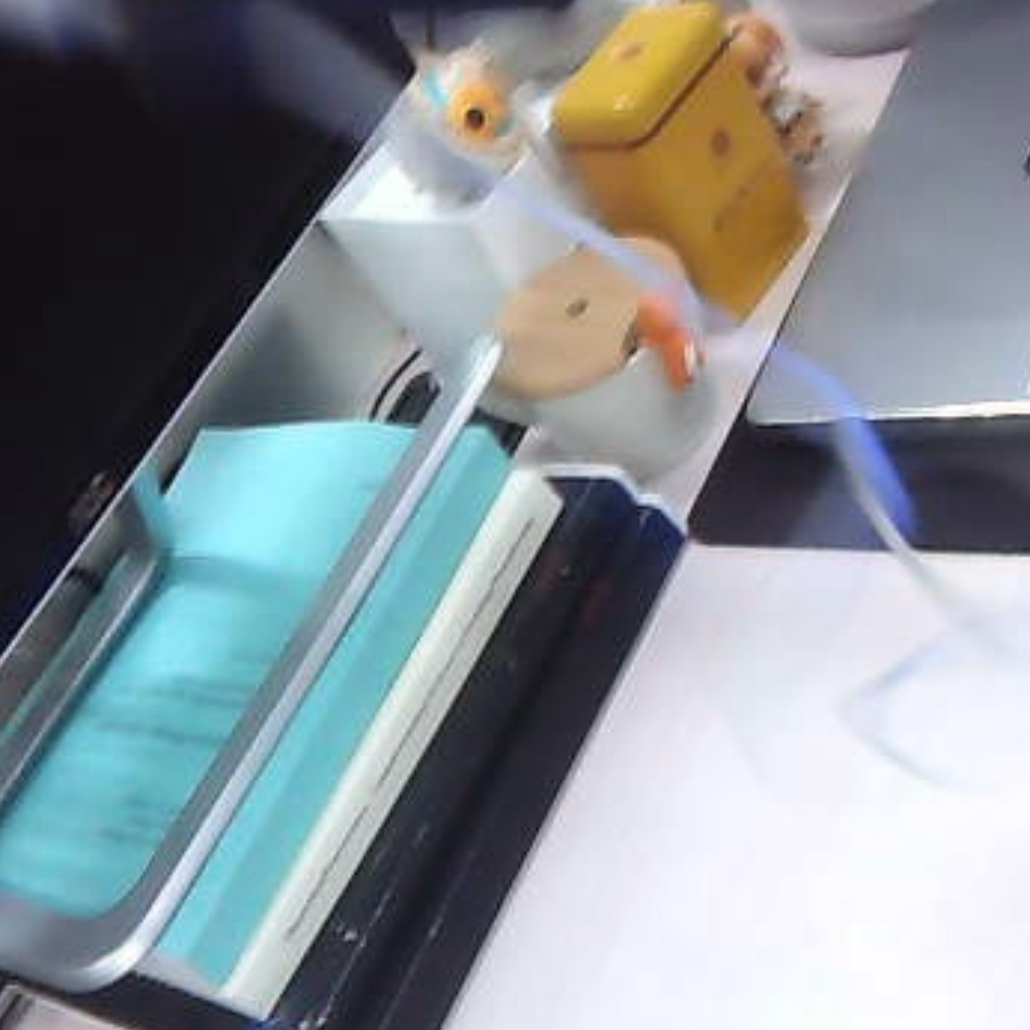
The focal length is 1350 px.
How broad is the yellow tin, in millimeters? Roughly is fine.
about 96mm
What's the biggest dimension of the yellow tin, in millimeters? Roughly is fine.
about 146mm
